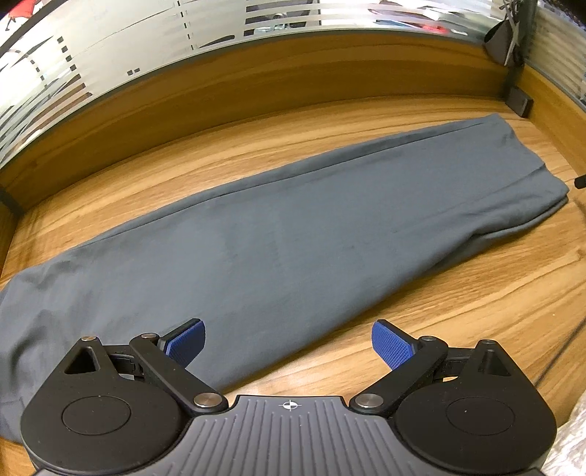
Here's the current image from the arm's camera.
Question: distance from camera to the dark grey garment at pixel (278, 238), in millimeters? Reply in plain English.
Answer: About 284 millimetres from the camera.

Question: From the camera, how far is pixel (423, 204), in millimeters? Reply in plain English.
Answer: 288 millimetres.

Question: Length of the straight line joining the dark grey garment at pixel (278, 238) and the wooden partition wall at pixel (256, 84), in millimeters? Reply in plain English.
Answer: ~259 millimetres

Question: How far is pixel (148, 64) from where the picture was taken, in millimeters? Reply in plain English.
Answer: Roughly 297 millimetres from the viewpoint.

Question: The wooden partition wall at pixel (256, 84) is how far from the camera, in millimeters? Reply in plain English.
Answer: About 363 millimetres from the camera.

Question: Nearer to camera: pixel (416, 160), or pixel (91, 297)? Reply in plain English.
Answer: Should be pixel (91, 297).

